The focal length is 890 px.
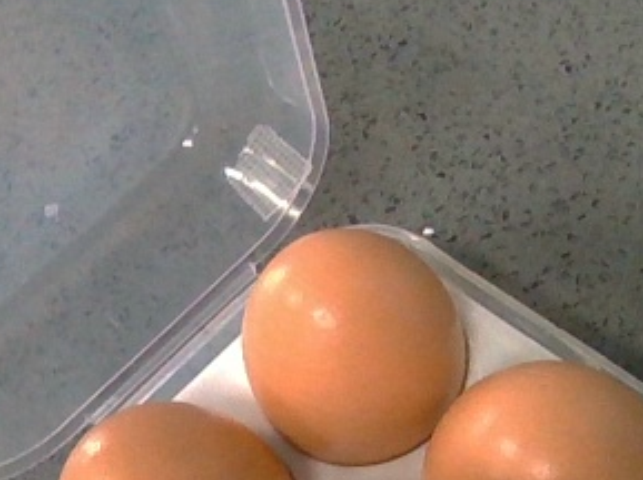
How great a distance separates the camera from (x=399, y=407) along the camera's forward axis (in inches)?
6.18

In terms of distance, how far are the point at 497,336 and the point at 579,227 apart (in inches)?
2.25

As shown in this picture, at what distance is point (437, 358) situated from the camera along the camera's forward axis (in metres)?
0.16

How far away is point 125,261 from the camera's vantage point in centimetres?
21.8

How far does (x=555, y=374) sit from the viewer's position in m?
0.14

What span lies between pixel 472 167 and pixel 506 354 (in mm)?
78

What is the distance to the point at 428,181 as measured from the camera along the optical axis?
0.782 feet

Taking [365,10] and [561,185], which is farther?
[365,10]

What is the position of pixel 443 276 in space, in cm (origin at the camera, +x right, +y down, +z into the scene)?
(2.4, 0.8, 17.7)

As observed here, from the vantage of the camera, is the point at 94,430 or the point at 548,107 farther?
the point at 548,107

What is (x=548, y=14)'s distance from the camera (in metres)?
0.27

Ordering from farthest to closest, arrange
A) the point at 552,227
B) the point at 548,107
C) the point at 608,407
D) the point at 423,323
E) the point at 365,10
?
1. the point at 365,10
2. the point at 548,107
3. the point at 552,227
4. the point at 423,323
5. the point at 608,407

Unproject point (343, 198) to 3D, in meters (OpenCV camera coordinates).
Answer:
(0.006, -0.010, 0.242)

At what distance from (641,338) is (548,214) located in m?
0.04

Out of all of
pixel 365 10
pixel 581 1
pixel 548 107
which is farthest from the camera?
pixel 365 10

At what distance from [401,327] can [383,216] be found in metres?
0.08

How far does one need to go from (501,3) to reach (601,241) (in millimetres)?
91

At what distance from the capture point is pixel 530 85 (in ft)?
0.82

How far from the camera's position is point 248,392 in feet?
0.58

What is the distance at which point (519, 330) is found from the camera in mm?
173

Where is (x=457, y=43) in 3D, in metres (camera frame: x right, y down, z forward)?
(0.038, -0.055, 0.267)

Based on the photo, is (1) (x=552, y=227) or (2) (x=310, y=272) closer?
(2) (x=310, y=272)

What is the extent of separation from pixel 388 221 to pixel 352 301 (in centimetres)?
7.8
